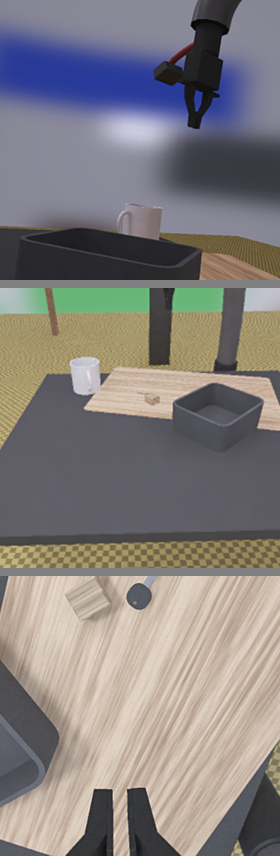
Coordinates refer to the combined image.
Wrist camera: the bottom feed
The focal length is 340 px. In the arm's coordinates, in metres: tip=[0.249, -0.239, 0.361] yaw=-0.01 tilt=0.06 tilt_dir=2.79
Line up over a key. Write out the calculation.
Key: at (140, 594)
Going straight down, the gripper lands at: (129, 642)
Gap right in the image ≈ 0.011 m
Gap up in the image ≈ 0.050 m
Image right, in the arm's axes = (cos(yaw), sin(yaw)) = (cos(-0.01), sin(-0.01)) = (1.000, -0.010)
Image up, in the arm's axes = (-sin(yaw), cos(yaw)) = (0.010, 1.000)
Move = gap right × image right + gap up × image up = 0.011 × (1.000, -0.010) + 0.050 × (0.010, 1.000) = (0.011, 0.050) m
Target = tip + move = (0.249, -0.239) + (0.011, 0.050) = (0.260, -0.189) m
Length of the move = √(0.011² + 0.050²) = 0.051 m
Lined up before the move (within 0.02 m)? 0.051 ≥ 0.02, so no
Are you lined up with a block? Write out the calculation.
Block: at (88, 598)
Going straight down, the gripper lands at: (129, 642)
Gap right in the image ≈ -0.039 m
Gap up in the image ≈ 0.051 m
Image right, in the arm's axes = (cos(yaw), sin(yaw)) = (cos(-0.01), sin(-0.01)) = (1.000, -0.010)
Image up, in the arm's axes = (-sin(yaw), cos(yaw)) = (0.010, 1.000)
Move = gap right × image right + gap up × image up = -0.039 × (1.000, -0.010) + 0.051 × (0.010, 1.000) = (-0.038, 0.051) m
Target = tip + move = (0.249, -0.239) + (-0.038, 0.051) = (0.211, -0.188) m
Length of the move = √((-0.038)² + 0.051²) = 0.064 m
Lined up (within 0.02 m)? 0.064 ≥ 0.02, so no
